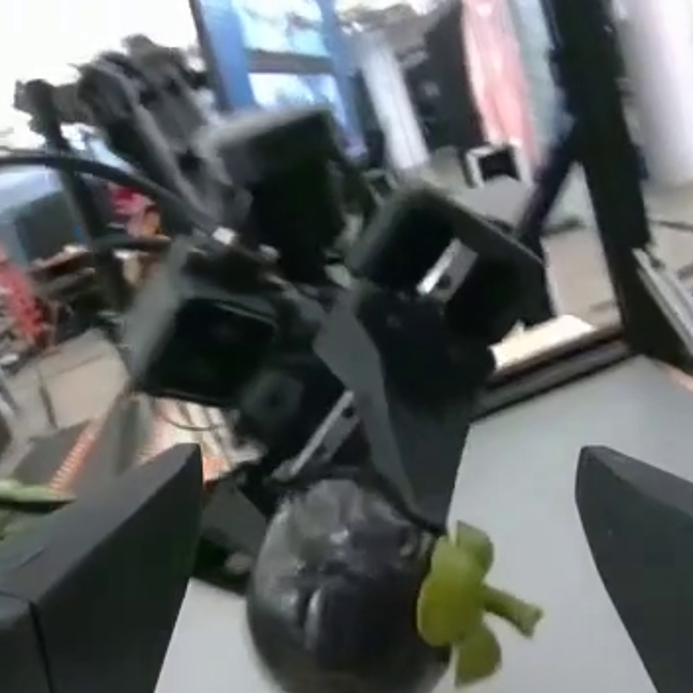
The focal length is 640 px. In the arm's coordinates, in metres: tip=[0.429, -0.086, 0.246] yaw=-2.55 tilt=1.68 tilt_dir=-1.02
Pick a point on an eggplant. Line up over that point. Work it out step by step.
Eggplant: at (339, 589)
Going straight down, the gripper lands: below the image
Offset right in the image ≈ -0.022 m
Offset up in the image ≈ 0.029 m
Image right, in the arm's axes = (cos(yaw), sin(yaw)) = (cos(-2.55), sin(-2.55)) = (-0.830, -0.558)
Image up, in the arm's axes = (-sin(yaw), cos(yaw)) = (0.558, -0.830)
Move = offset right × image right + offset up × image up = -0.022 × (-0.830, -0.558) + 0.029 × (0.558, -0.830) = (0.034, -0.012) m
Target = tip + move = (0.429, -0.086) + (0.034, -0.012) = (0.463, -0.098) m
Distance to move = √(0.034² + (-0.012)²) = 0.036 m
Lined up before the move (within 0.02 m)? 0.036 ≥ 0.02, so no
